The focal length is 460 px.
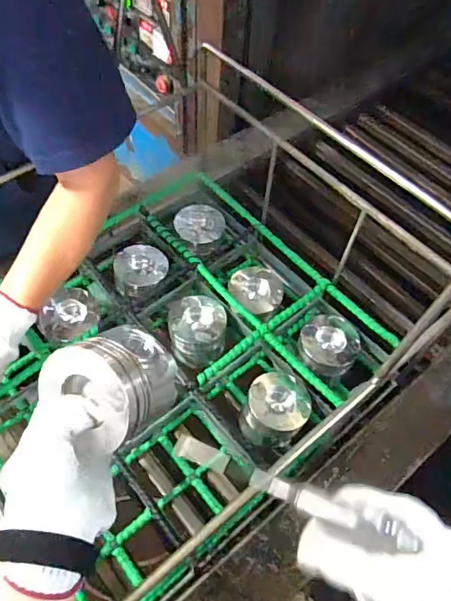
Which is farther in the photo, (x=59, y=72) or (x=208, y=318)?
(x=208, y=318)

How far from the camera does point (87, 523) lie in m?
0.334

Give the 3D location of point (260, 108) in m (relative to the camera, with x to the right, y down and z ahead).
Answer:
(0.074, -0.406, 0.986)

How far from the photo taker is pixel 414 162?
107.7cm

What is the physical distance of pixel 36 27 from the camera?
1.579 ft

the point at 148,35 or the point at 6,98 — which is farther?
the point at 148,35

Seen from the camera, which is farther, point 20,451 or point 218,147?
point 218,147

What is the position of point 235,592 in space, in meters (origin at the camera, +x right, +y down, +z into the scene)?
(0.011, 0.349, 0.546)

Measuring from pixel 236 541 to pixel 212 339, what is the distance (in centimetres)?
27.7

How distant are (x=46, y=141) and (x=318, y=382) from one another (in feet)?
1.500

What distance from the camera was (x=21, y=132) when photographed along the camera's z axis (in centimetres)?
52.7

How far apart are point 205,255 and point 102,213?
0.247 meters

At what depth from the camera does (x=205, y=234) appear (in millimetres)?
812

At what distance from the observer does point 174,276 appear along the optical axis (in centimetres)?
76.1

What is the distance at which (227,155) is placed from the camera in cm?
97.3

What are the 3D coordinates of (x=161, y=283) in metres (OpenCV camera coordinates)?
(-0.104, -0.028, 0.755)

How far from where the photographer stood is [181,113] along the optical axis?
1.030m

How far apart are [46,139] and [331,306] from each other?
46.2 cm

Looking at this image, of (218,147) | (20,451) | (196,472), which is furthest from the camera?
(218,147)

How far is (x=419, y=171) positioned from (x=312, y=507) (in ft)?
3.134

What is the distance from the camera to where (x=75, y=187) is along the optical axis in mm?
573

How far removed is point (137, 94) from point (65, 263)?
723mm

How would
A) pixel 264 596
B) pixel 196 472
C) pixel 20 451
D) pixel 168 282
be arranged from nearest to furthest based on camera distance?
pixel 20 451 → pixel 264 596 → pixel 196 472 → pixel 168 282
